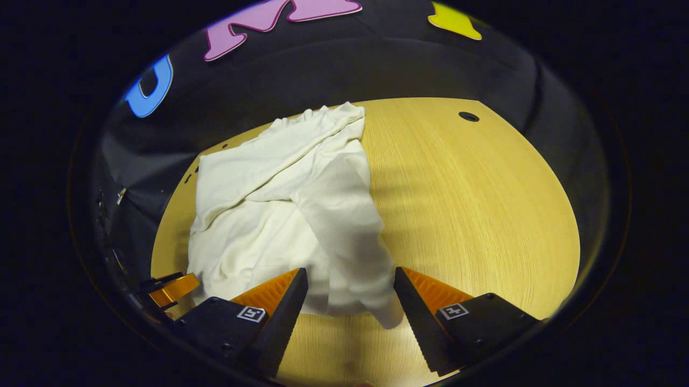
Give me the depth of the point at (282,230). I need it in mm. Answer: Depth: 216 millimetres.
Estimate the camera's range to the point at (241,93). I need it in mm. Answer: The camera is 329 millimetres from the point at (241,93).
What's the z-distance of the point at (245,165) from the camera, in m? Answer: 0.333 metres or so.
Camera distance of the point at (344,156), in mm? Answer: 261 millimetres, roughly.
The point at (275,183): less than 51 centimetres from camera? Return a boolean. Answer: true
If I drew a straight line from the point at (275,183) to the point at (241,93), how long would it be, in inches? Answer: approx 13.6 inches
